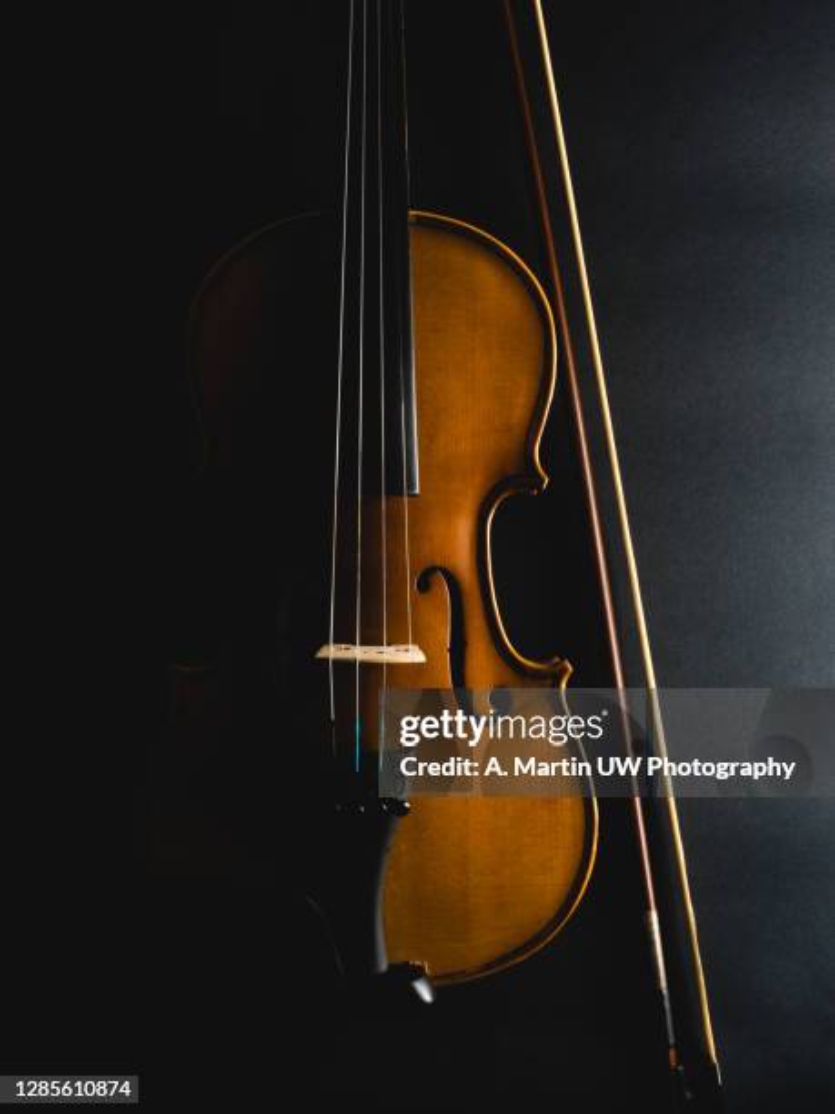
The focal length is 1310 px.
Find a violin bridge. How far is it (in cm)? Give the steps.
Position in the image: (372, 654)
Edge pixels: (317, 650), (424, 656)
Span in the image = sqrt((424 - 317)**2 + (656 - 650)**2) = 107 px
Real span ~ 4.9 cm
Depth = focal length * real span / span in the image = 1310 * 4.9 / 107 = 60.0 cm
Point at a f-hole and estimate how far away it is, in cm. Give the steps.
Position in the image: (453, 619)
Edge pixels: (437, 565), (464, 687)
Span in the image = sqrt((464 - 437)**2 + (687 - 565)**2) = 125 px
Real span ~ 5.8 cm
Depth = focal length * real span / span in the image = 1310 * 5.8 / 125 = 60.8 cm
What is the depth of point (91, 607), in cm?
70.1
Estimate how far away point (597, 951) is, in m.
0.713
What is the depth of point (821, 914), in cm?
73.3
